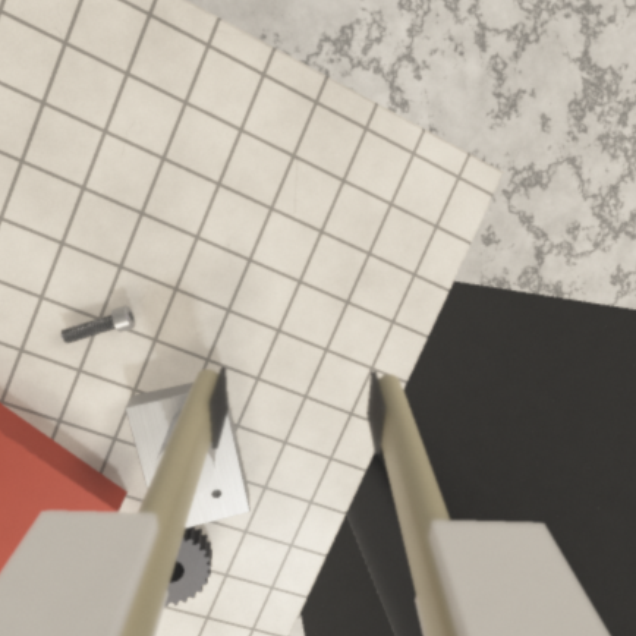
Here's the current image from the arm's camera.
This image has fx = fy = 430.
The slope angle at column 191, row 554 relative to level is 1°.
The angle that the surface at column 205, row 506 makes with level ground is 0°.
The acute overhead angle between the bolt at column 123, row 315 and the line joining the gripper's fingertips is 18°.
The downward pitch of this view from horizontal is 76°.
